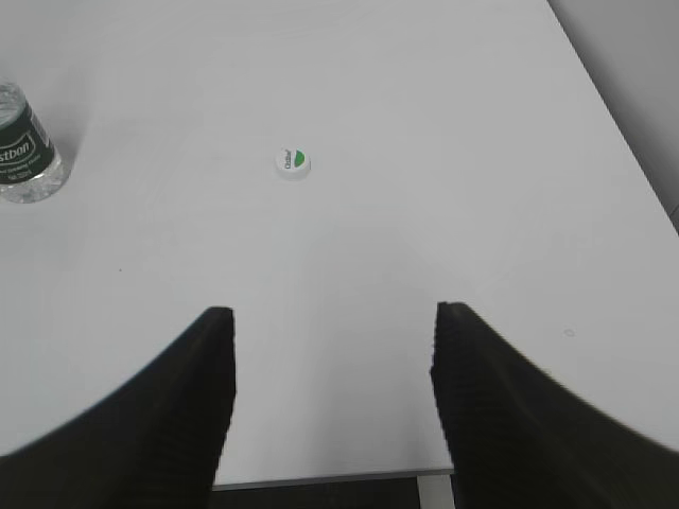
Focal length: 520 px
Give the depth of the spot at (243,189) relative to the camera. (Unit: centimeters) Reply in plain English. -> The distance between the lens and the spot at (243,189) is 46.2 centimeters.
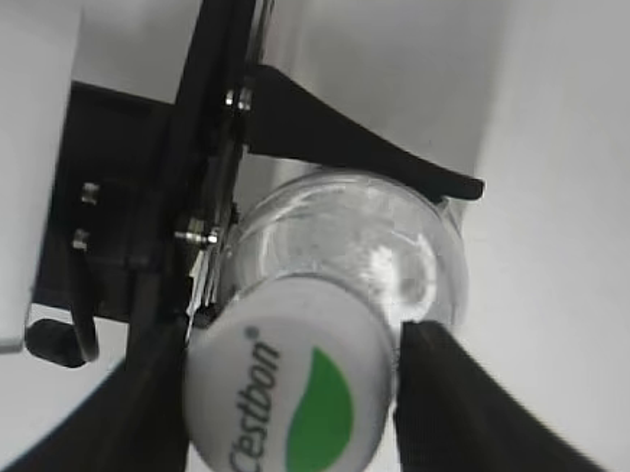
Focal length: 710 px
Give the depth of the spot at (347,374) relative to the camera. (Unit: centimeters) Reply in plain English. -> The distance between the lens and the spot at (347,374) is 9.9 centimeters.
